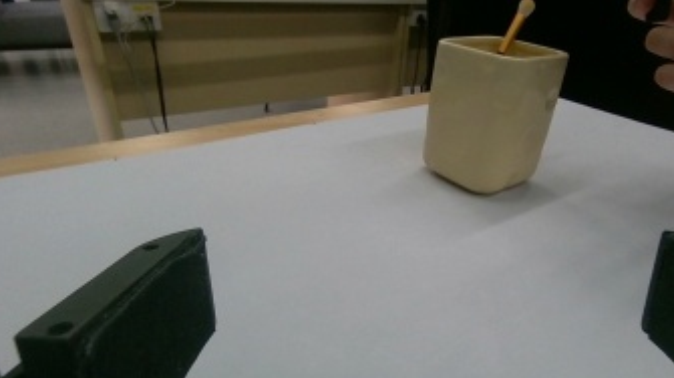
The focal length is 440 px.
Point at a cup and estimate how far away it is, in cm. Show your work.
Pixel: (495, 91)
Edges: (475, 192), (502, 56)
Size in the image = sqrt((502 - 475)^2 + (192 - 56)^2) = 139 px
True size: about 10.6 cm
Depth = focal length * true size / size in the image = 440 * 10.6 / 139 = 33.6 cm
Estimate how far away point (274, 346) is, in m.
0.217
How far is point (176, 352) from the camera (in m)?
0.081
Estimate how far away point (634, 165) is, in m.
0.452
